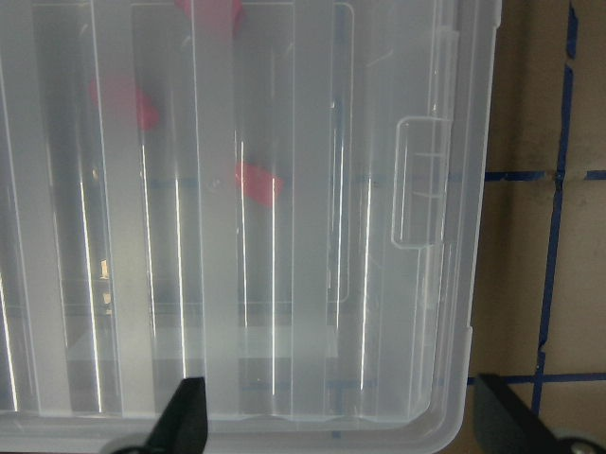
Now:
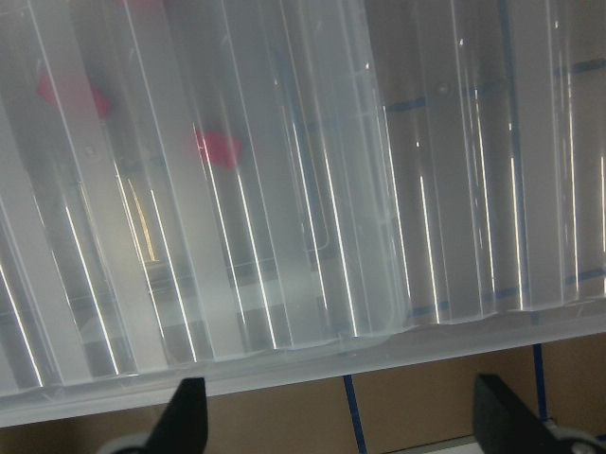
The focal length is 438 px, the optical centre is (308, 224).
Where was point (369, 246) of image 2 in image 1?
[393, 312]
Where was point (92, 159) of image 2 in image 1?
[122, 167]
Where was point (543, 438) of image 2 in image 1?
on the gripper
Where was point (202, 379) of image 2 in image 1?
on the gripper
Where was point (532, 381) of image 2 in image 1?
out of view
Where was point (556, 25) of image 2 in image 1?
out of view
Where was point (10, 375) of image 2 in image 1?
out of view
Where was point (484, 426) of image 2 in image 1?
on the gripper
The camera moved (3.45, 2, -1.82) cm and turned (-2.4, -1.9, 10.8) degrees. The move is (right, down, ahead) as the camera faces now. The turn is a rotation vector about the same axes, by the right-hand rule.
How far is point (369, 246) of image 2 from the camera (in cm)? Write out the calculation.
Same point in image 1: (393, 312)
Lens distortion: small
With the camera's turn undone = (393, 312) rotated by (2.4, 1.9, -10.8) degrees = (421, 275)
Disparity in x = 421 - 369 = 52 px
Pixels from centre = 421 - 308 = 113 px
Depth = (focal length · move right - pixels from centre · move ahead) / disparity = (438 · 3.45 - 113 · (-1.82)) / 52 = (1511.1 - (-205.66)) / 52 = 1716.76 / 52 = 33.0 cm
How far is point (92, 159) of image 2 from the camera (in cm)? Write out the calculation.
Same point in image 1: (122, 167)
Lens distortion: small
With the camera's turn undone = (122, 167) rotated by (2.4, 1.9, -10.8) degrees = (129, 184)
Disparity in x = 129 - 92 = 37 px
Pixels from centre = 129 - 308 = -179 px
Depth = (focal length · move right - pixels from centre · move ahead) / disparity = (438 · 3.45 - (-179) · (-1.82)) / 37 = (1511.1 - 325.78) / 37 = 1185.32 / 37 = 32.0 cm
